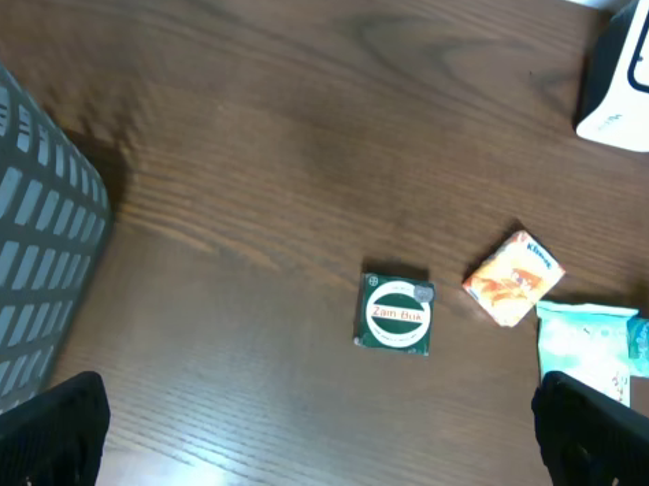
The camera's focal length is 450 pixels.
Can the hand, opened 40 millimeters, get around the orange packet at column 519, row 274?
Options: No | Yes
No
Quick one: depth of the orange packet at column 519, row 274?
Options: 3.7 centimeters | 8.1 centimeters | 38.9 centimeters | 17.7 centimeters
38.9 centimeters
